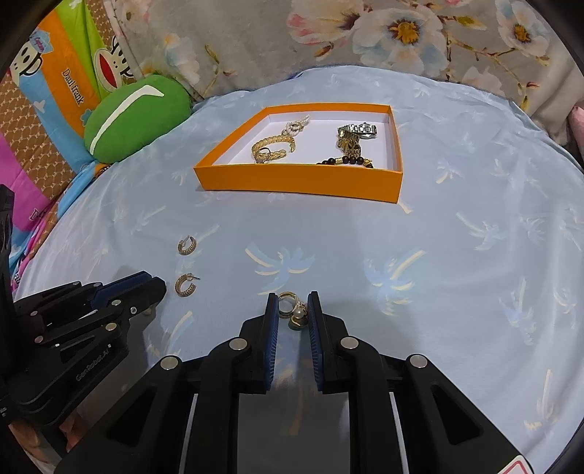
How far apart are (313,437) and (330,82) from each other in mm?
534

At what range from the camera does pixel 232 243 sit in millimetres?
178

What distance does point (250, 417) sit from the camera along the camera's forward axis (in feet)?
0.31

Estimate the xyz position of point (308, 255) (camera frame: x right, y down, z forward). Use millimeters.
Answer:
(11, 7, 159)

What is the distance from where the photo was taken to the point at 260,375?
0.219 feet

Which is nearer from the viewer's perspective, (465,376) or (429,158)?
(465,376)

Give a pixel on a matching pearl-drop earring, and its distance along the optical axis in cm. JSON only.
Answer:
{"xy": [295, 310], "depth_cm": 12.7}

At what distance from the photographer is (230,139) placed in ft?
0.89

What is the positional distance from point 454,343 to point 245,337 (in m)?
0.12

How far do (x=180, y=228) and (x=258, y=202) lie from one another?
0.274 ft

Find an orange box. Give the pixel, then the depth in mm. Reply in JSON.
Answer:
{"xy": [298, 181], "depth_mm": 195}

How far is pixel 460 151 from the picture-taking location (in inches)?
8.72

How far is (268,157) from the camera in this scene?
0.26 metres

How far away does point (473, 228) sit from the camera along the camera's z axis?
5.77 inches

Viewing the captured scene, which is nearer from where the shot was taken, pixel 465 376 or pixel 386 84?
pixel 465 376

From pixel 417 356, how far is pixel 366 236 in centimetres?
10.6

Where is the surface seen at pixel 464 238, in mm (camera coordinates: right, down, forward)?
(136, -6, 143)

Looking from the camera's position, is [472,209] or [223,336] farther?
[472,209]

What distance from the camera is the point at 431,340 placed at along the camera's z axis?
104 mm
